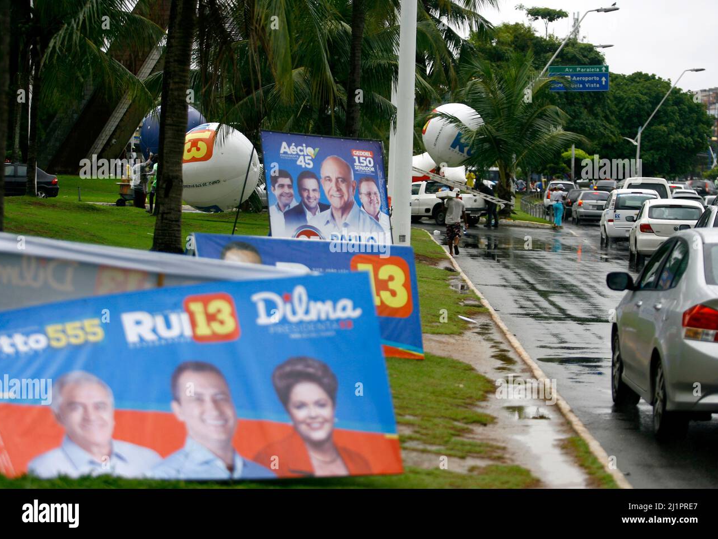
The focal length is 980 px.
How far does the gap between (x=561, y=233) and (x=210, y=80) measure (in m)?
24.7

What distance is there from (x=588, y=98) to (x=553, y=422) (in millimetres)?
71394

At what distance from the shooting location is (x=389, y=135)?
95.8 ft

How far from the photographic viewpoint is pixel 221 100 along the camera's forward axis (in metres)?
20.5

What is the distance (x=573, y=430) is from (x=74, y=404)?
4.44m

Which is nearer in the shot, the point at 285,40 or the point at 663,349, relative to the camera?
the point at 663,349

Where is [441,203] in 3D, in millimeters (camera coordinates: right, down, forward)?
(3350, -2673, 40122)

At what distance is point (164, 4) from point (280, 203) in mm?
31192

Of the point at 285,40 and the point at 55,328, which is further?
the point at 285,40

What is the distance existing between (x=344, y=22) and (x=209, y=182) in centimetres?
583

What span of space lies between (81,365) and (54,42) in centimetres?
1911

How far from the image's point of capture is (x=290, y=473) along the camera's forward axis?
20.1 feet

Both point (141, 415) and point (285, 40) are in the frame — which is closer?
point (141, 415)

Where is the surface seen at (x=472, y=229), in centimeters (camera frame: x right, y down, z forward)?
(441, -156, 3818)

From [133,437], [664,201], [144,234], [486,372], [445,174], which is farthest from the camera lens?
[445,174]

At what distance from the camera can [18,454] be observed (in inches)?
241

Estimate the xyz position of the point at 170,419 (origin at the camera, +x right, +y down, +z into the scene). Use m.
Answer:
(-1.18, 0.93, 6.14)

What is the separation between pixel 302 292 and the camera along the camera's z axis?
633 centimetres

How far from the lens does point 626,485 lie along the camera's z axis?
6.75 m

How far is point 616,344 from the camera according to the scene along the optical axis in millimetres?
10092

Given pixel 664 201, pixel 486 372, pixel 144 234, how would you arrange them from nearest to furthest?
pixel 486 372, pixel 144 234, pixel 664 201

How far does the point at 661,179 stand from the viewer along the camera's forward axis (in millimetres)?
43114

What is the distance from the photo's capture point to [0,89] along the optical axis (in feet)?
28.9
